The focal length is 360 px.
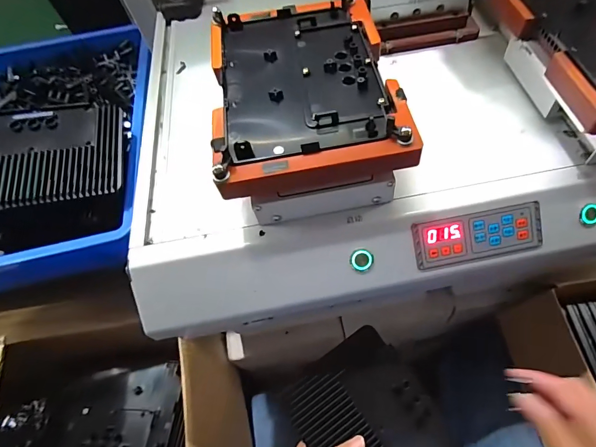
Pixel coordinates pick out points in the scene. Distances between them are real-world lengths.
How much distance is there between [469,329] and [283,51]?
21.57 inches

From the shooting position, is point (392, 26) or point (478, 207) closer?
point (478, 207)

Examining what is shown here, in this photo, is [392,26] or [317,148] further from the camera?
[392,26]

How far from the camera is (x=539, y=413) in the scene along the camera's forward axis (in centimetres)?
29.0

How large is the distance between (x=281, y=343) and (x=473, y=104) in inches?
18.40

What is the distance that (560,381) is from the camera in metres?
0.290

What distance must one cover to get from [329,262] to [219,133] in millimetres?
141

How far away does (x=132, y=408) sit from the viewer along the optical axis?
56.6 cm

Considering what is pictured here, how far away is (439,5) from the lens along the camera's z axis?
410 millimetres

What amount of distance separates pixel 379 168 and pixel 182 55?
1.049ft

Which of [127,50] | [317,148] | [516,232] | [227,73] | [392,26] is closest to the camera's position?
[317,148]

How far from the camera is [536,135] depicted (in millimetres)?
331

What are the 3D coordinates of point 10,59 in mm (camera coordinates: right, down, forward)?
(-484, -280, 692)

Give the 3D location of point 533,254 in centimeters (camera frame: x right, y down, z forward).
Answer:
(21.8, 2.8, 31.0)

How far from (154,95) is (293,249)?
0.260 metres

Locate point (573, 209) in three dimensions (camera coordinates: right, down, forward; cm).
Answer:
(25.1, -1.3, 30.3)

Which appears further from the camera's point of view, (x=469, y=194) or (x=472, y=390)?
(x=472, y=390)

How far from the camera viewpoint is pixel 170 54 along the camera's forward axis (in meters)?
0.481

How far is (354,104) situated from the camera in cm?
30.4

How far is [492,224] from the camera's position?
30.7 centimetres

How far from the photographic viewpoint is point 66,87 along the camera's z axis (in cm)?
62.6

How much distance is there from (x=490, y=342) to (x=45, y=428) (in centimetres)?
73.2

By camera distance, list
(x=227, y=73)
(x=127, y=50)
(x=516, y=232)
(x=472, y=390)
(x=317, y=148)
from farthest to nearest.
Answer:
(x=127, y=50) > (x=472, y=390) > (x=227, y=73) > (x=516, y=232) > (x=317, y=148)
